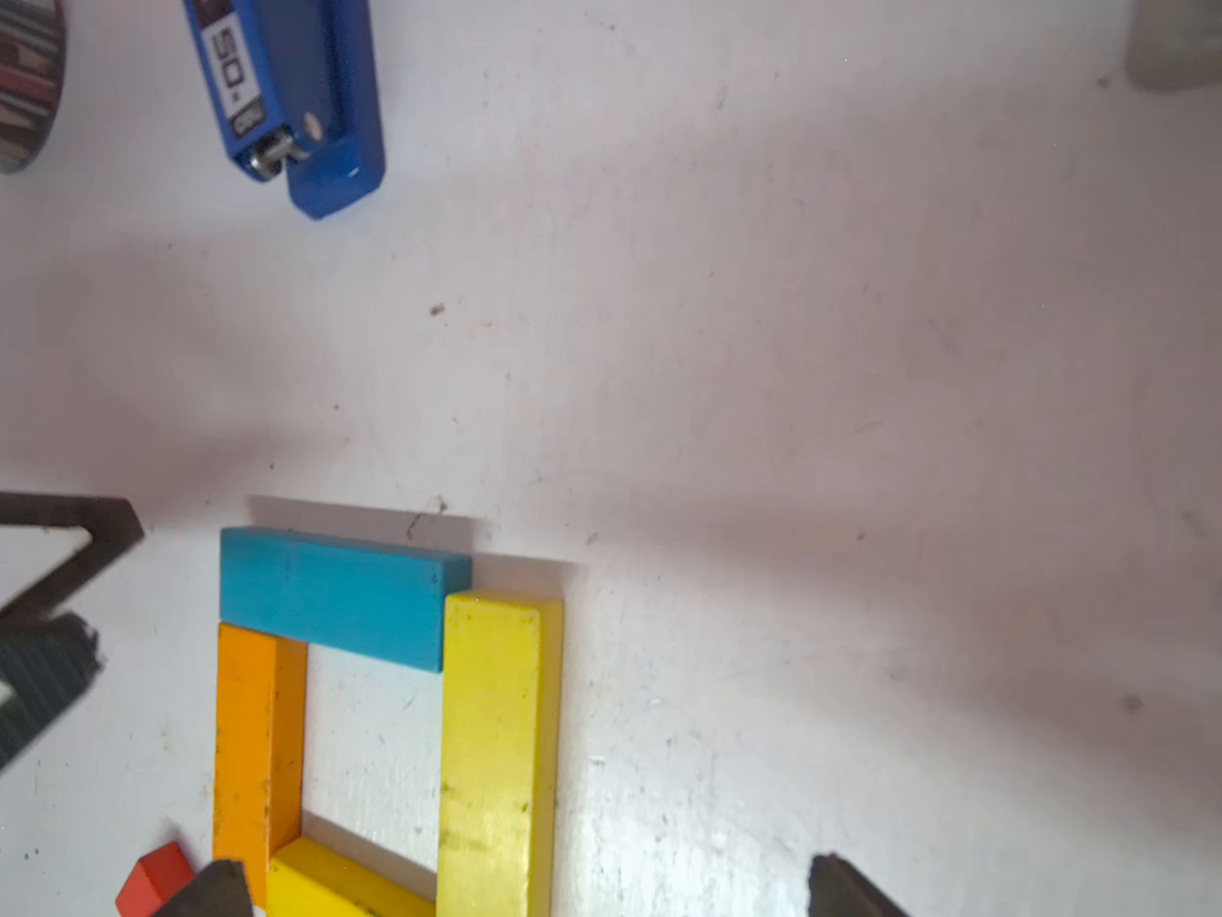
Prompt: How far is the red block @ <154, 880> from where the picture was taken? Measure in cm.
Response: Around 23.6 centimeters.

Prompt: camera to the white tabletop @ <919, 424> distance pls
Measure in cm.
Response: The depth is 12.8 centimeters.

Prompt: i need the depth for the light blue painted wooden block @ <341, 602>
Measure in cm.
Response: The light blue painted wooden block @ <341, 602> sits about 18.3 centimeters away.

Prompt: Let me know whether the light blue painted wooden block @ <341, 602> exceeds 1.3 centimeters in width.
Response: Yes

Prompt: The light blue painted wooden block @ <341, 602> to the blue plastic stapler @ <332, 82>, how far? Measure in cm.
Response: Straight line: 14.0 centimeters.

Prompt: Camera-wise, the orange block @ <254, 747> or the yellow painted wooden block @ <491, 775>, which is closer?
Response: The yellow painted wooden block is nearer.

